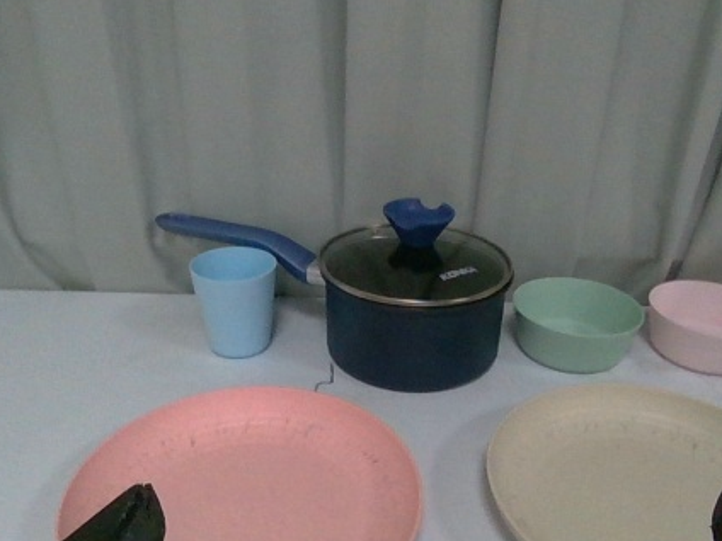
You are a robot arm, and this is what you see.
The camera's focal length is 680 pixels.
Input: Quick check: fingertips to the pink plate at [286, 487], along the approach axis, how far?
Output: Approx. 28.2 cm.
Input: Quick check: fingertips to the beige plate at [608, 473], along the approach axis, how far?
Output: Approx. 29.9 cm.
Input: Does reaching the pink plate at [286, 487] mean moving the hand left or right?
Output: Left.
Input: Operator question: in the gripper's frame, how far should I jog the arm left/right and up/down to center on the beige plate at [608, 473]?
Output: Right by 17.0 cm; down by 25.2 cm.
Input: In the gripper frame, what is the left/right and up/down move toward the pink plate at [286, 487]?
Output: Left by 5.9 cm; down by 24.9 cm.
